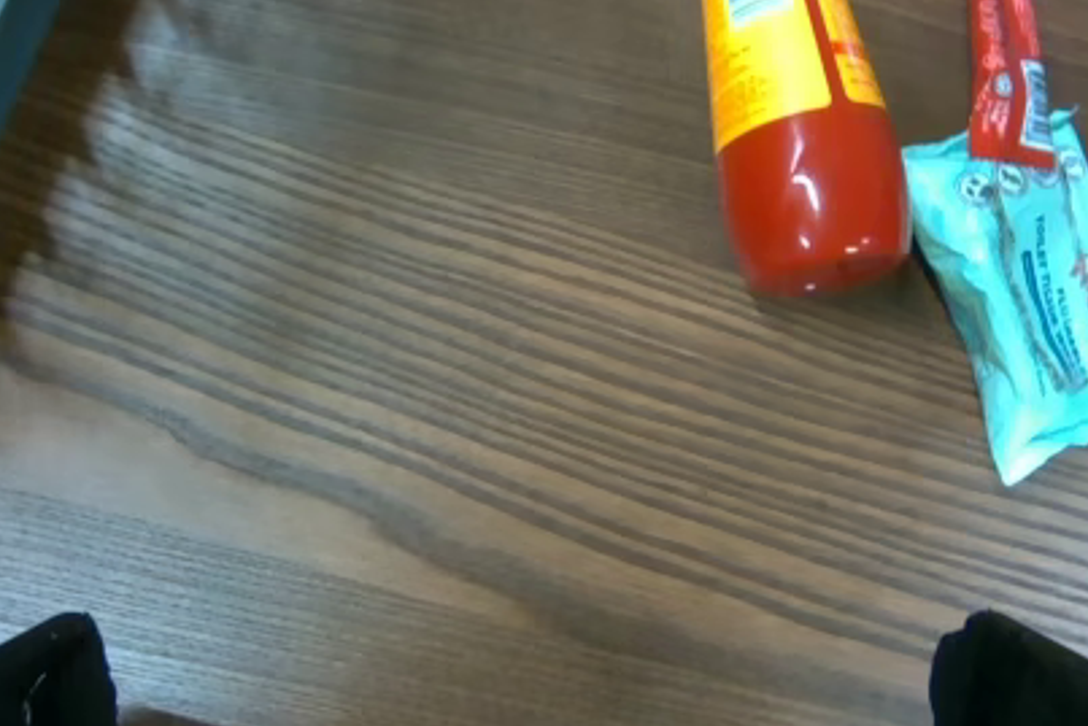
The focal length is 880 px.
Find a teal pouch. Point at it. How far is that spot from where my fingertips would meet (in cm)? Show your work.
Where the fingertips would meet: pixel (526, 663), depth ≈ 9.5 cm
Teal pouch: pixel (1011, 219), depth ≈ 31.2 cm
Forward = object depth - fingertip depth = 31.2 - 9.5 = 21.7 cm
Right of the fingertips ≈ 17.1 cm
Down from the fingertips ≈ -8.2 cm
Distance = sqrt(forward^2 + right^2 + down^2) = sqrt(21.7^2 + 17.1^2 + (-8.2)^2) = 28.8 cm
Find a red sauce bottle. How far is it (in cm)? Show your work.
Position in the image: (808, 149)
Edge pixels: (710, 87), (870, 64)
Apparent size = sqrt((870 - 710)^2 + (87 - 64)^2) = 162 px
Physical size ≈ 5.3 cm
Depth = focal length * physical size / apparent size = 880 * 5.3 / 162 = 28.8 cm
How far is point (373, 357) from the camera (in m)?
0.332
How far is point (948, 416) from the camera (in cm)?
33.6
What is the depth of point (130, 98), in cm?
33.7
